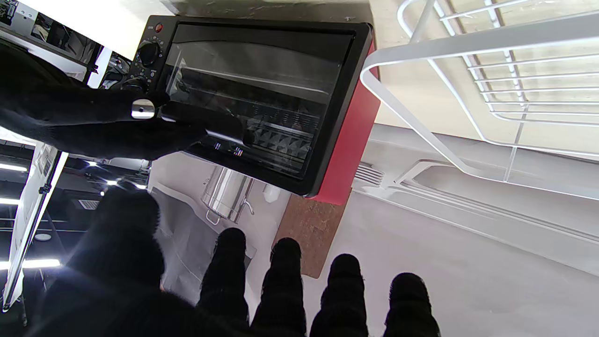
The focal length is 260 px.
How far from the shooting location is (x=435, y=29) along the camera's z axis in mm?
260

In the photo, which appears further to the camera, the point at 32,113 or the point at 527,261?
the point at 527,261

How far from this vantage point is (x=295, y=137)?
10.03 inches

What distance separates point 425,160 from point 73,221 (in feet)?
14.068

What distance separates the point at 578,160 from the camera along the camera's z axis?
0.400 meters

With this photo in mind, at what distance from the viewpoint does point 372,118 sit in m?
0.357

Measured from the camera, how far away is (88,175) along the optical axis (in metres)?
3.927

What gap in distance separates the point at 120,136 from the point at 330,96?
0.622ft

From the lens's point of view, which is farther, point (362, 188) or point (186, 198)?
point (186, 198)

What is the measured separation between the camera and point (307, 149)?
0.246 metres

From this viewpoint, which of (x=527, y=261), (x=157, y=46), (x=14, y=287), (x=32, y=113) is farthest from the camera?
(x=14, y=287)

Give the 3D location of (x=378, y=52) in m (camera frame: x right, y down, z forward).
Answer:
(0.054, -0.071, 0.148)

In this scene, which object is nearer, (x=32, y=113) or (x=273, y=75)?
(x=32, y=113)

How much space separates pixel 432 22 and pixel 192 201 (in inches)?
33.26

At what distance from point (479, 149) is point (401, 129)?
14.1cm

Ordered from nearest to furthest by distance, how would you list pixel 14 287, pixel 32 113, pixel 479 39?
pixel 479 39, pixel 32 113, pixel 14 287

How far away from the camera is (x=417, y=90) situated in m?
0.368

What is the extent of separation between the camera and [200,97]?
32.1 centimetres

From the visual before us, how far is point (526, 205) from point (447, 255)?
0.153m

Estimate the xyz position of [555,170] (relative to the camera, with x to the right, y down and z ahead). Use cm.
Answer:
(44.5, -0.6, 41.4)

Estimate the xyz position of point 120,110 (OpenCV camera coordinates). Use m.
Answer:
(-0.114, -0.043, 0.174)

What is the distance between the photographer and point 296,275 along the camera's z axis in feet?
0.386

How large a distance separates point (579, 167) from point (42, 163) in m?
1.837
